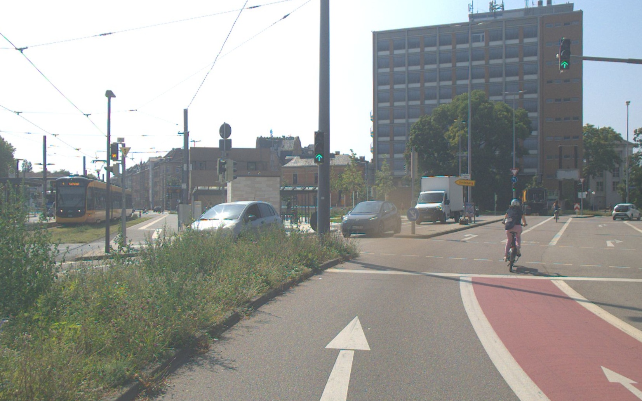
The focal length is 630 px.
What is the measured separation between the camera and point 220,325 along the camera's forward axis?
7147mm

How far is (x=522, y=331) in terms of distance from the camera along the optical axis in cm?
755

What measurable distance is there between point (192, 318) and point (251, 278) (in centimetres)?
284

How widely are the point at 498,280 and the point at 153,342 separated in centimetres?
865

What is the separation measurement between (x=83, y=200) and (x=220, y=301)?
3927 centimetres

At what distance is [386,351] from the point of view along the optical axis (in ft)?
21.2

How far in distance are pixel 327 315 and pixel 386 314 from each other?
2.64 ft

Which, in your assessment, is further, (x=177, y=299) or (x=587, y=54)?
(x=587, y=54)

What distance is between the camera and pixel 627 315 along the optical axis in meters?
8.82

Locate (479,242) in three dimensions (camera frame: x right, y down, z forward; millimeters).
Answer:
(5983, 1506, 23516)

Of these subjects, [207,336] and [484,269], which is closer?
[207,336]

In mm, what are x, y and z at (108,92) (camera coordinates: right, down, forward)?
(-6357, -3079, 18856)

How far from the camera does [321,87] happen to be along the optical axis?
17062mm

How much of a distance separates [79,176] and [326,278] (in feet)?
124

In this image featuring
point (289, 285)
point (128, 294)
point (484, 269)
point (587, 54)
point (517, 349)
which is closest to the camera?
point (517, 349)

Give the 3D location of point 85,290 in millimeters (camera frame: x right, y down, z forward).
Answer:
(-2742, 1001, 7335)

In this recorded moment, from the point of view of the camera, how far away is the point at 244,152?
72756 millimetres

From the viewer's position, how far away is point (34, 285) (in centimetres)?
648

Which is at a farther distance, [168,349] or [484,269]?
[484,269]

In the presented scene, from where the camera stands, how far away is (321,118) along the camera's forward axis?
672 inches

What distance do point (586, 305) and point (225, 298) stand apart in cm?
552

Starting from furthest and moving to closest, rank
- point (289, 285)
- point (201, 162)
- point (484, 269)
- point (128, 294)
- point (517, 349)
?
1. point (201, 162)
2. point (484, 269)
3. point (289, 285)
4. point (128, 294)
5. point (517, 349)

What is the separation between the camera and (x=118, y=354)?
17.8 ft
